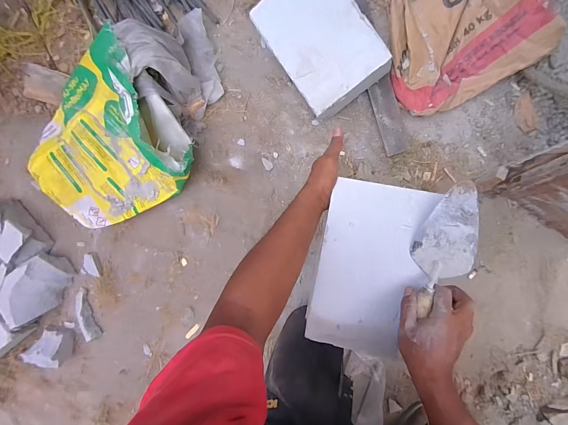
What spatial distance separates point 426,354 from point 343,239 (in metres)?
0.21

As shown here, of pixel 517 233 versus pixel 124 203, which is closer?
pixel 517 233

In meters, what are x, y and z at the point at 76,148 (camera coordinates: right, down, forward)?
(-0.587, -0.182, 0.840)

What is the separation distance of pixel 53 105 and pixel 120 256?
0.50 metres

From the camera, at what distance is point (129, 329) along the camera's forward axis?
0.91 m

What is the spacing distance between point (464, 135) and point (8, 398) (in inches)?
62.09

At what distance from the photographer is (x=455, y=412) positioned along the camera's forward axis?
1.246 ft

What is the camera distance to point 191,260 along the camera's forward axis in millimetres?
886

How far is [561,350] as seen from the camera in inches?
30.37

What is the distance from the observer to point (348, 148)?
0.80 meters

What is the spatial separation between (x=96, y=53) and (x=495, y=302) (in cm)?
118.2

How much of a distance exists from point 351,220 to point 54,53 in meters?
1.01

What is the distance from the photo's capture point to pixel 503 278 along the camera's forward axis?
2.528 feet

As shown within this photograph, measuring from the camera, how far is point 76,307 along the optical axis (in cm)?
93.5

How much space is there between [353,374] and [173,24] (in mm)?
1098

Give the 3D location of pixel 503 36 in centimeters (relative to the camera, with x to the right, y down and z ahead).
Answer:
(47.9, -38.5, 64.6)

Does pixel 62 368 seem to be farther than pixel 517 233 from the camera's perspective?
Yes

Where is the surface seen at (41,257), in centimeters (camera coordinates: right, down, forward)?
(-71.0, 13.2, 86.7)

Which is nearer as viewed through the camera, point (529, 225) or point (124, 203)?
point (529, 225)

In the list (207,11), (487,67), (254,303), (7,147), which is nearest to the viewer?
(254,303)

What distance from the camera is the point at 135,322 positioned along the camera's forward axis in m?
0.91

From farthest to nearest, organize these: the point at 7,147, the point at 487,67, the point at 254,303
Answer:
the point at 7,147 > the point at 487,67 > the point at 254,303

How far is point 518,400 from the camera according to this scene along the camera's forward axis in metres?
0.79
